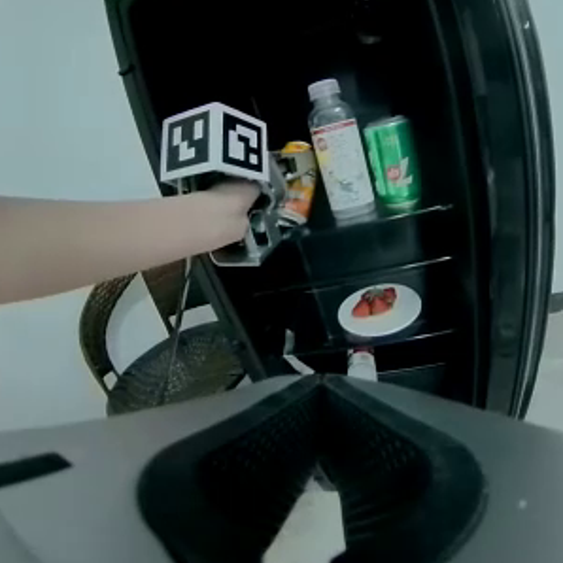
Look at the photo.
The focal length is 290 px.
The true length of the green can, not its pixel size, is 11.5 centimetres.
In reality, the green can is 6.0 centimetres wide.
